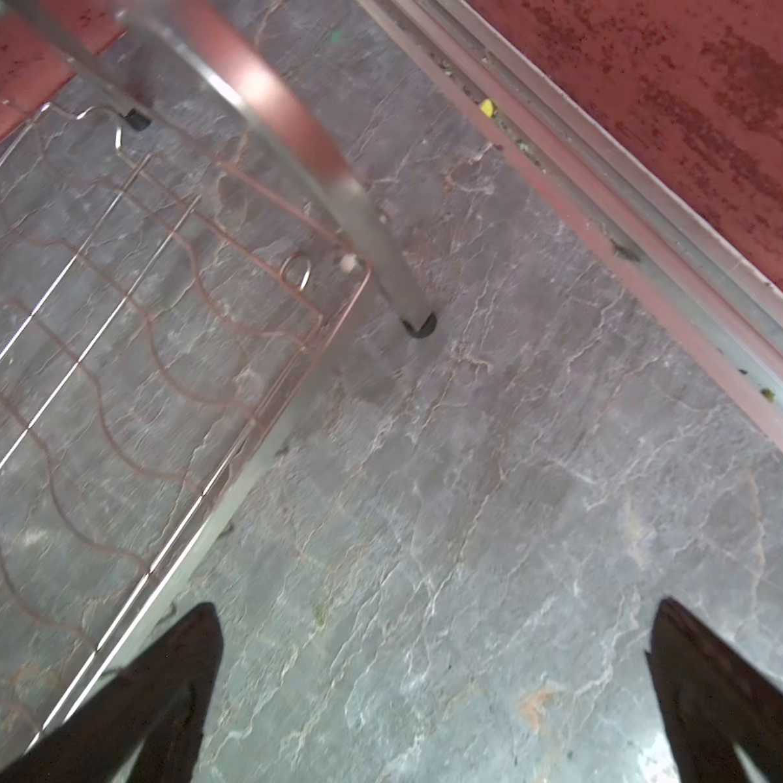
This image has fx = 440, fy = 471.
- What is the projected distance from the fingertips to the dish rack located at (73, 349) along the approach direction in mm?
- Only counting the approach direction, the dish rack located at (73, 349) is forward of the fingertip plane by 179 mm.
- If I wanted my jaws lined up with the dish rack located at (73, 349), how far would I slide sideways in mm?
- The side-to-side move that centers the gripper on the dish rack located at (73, 349) is 205 mm left.
